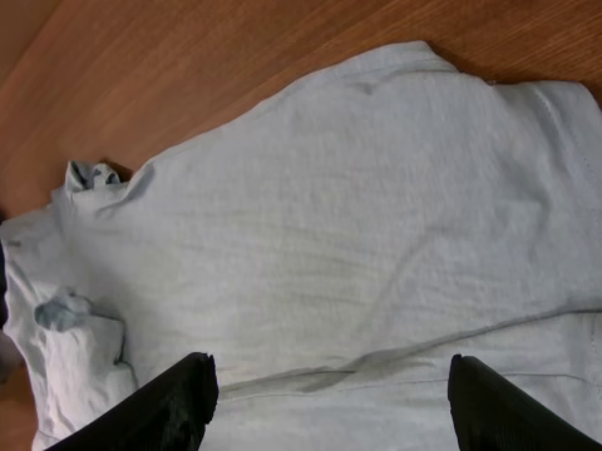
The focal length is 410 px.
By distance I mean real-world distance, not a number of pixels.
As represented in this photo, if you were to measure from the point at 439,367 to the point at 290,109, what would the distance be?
20.0 centimetres

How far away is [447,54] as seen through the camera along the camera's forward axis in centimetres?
22.8

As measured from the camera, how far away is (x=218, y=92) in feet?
1.106

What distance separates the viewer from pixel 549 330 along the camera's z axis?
0.203m

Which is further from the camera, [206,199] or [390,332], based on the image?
[206,199]

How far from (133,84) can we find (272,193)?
0.663 ft

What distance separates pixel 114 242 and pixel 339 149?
283 mm

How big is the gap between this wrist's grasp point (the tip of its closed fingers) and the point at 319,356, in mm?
208

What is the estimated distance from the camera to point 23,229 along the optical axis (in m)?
0.524

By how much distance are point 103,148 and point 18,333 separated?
28.2 centimetres

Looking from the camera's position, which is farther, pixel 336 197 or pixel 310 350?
pixel 310 350

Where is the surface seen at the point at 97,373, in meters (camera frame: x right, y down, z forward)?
(-0.215, 0.158, 0.446)

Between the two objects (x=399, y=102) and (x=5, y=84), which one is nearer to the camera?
(x=399, y=102)

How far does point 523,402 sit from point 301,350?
9.79 inches

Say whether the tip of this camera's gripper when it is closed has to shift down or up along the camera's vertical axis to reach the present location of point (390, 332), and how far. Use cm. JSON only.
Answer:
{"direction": "down", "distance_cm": 3.5}

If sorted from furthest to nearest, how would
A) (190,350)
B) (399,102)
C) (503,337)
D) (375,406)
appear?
1. (190,350)
2. (375,406)
3. (399,102)
4. (503,337)

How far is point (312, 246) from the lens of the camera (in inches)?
11.47

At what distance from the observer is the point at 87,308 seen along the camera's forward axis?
47.5cm

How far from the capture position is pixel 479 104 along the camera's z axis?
21.2 centimetres

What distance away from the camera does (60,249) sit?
500mm

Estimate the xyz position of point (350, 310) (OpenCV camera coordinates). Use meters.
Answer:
(0.034, 0.058, 0.277)

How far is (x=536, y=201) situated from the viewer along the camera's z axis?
8.00 inches

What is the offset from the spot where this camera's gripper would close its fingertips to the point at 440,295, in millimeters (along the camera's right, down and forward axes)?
(77, 7, 144)

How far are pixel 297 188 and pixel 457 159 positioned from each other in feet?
0.378

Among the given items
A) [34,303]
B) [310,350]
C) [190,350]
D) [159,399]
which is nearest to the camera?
[159,399]

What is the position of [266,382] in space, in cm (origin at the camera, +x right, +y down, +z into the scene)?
(-2.7, 12.5, 32.5)

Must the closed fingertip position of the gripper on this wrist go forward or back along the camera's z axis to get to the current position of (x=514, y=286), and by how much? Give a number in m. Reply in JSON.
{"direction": "forward", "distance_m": 0.119}
